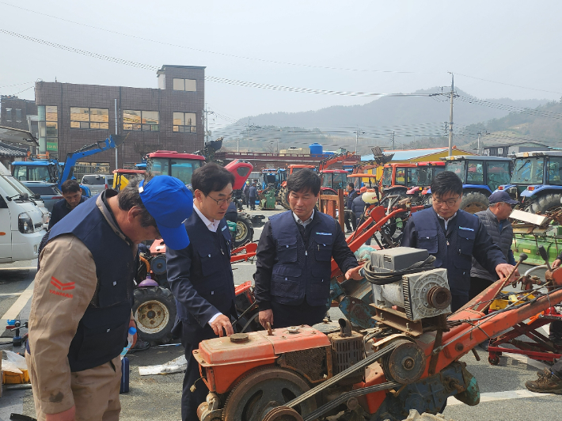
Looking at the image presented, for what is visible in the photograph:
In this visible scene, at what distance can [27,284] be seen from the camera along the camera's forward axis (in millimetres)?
7617

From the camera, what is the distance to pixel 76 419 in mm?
1910

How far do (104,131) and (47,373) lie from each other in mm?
38434

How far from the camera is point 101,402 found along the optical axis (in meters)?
1.99

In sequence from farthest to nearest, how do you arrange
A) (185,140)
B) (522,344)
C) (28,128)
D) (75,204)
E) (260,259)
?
(28,128) > (185,140) > (75,204) > (522,344) > (260,259)

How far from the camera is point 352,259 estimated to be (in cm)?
315

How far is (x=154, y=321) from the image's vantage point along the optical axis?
505cm

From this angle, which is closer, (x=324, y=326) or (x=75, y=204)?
(x=324, y=326)

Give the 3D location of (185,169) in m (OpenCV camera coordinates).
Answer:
(-2.68, -1.15, 12.44)

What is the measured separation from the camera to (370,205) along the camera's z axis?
33.5ft

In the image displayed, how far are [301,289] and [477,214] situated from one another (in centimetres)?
330

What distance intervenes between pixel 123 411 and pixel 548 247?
7.64 metres

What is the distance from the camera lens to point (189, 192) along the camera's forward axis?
2.05 meters

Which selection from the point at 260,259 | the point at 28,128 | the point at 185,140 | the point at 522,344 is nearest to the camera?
the point at 260,259

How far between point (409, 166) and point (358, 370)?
52.1ft

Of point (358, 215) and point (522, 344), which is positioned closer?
point (522, 344)

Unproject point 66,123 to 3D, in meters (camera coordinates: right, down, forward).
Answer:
(-17.26, -7.05, 35.69)

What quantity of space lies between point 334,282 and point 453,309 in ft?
4.28

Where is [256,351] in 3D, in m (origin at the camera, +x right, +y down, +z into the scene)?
(-0.12, 0.70, 2.20)

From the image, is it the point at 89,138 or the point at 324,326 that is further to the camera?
the point at 89,138

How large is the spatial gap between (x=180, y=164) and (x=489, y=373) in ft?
32.6

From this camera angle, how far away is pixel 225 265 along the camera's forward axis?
112 inches

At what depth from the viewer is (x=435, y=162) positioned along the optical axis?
16.7 metres
